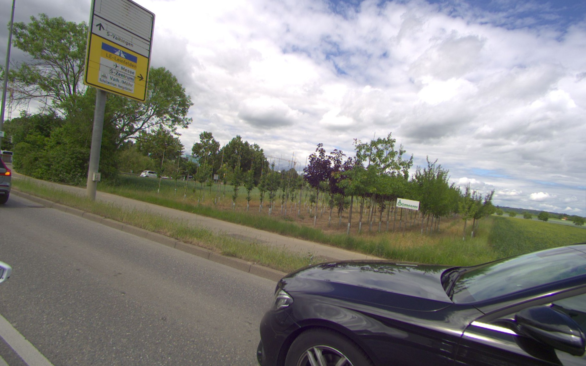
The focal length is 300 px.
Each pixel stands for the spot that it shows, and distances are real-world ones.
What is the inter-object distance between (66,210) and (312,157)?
12497 millimetres

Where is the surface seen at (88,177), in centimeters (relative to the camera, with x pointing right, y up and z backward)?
(-1668, 105, -2444)

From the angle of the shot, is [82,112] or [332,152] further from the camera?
[82,112]

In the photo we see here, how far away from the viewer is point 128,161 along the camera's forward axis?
76676mm

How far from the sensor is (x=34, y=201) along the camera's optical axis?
33.1 ft

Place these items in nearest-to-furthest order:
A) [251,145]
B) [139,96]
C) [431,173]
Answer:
[139,96]
[431,173]
[251,145]

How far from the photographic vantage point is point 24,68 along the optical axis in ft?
68.9

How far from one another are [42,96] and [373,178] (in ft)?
87.7

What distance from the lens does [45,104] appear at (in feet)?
89.6

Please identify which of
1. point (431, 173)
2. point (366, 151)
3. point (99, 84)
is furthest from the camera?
point (431, 173)

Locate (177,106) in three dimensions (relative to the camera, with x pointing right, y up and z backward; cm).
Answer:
(-1159, 806, -2991)

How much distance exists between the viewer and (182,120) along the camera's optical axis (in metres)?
32.5

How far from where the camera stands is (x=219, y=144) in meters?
60.9

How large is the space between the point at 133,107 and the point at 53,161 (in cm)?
764

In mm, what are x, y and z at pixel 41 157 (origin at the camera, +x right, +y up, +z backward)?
(-20895, 2662, -24885)

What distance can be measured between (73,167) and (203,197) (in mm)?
10129

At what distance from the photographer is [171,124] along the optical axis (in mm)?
34507

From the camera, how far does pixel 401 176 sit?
24.3 meters

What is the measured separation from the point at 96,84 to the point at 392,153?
1604 cm

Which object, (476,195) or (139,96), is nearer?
(139,96)

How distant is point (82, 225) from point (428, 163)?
18.9 m

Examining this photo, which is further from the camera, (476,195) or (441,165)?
(476,195)

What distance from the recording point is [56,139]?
25579 millimetres
